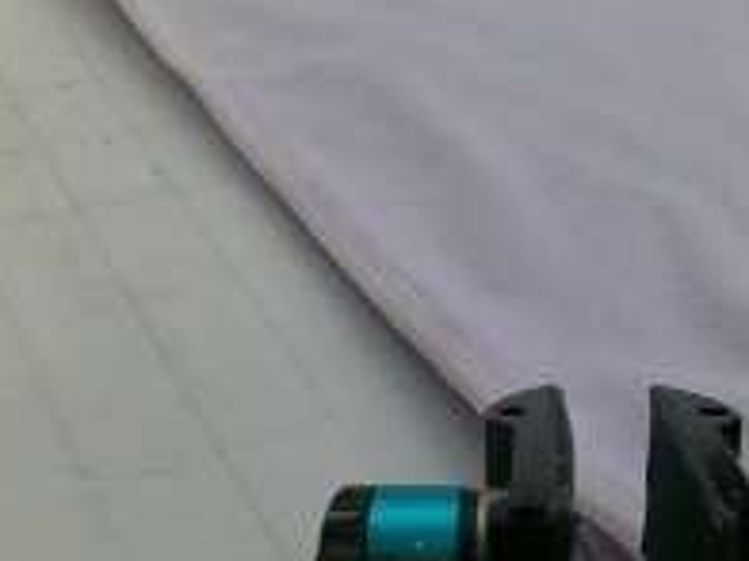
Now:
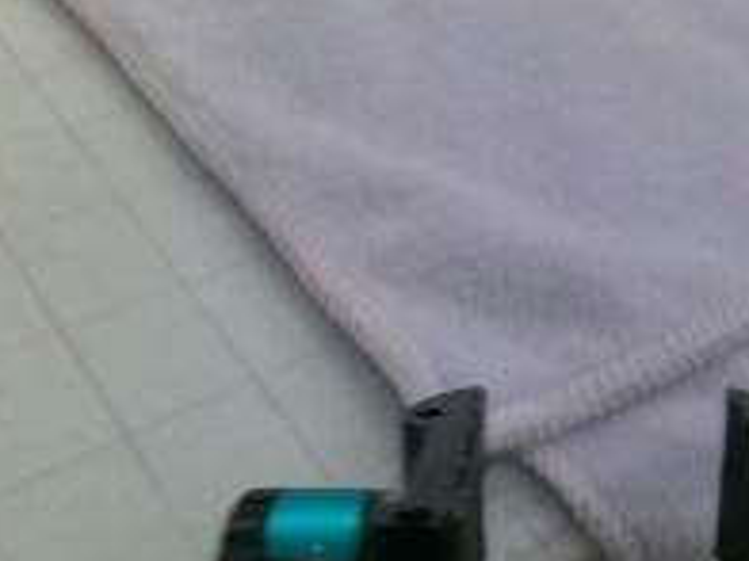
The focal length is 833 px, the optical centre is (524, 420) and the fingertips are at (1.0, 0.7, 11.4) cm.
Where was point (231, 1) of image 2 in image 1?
[405, 178]
